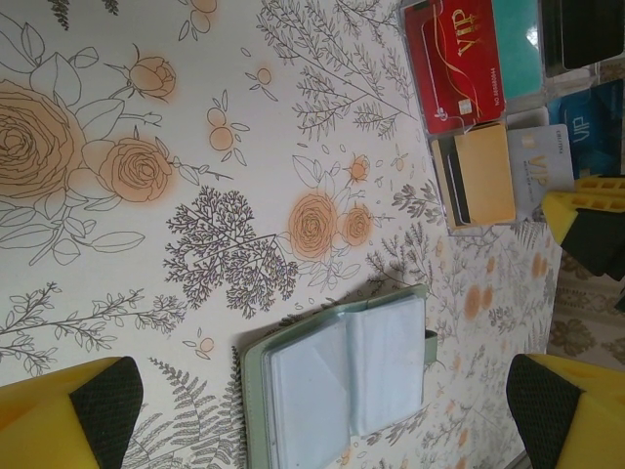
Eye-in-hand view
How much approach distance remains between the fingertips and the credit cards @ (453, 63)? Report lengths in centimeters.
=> 23.1 centimeters more.
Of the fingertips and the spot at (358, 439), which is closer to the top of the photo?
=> The fingertips are nearer the top of the photo than the spot at (358, 439).
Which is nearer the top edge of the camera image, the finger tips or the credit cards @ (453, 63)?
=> The credit cards @ (453, 63) is nearer the top of the camera image than the finger tips.
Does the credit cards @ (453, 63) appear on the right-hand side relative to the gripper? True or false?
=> true
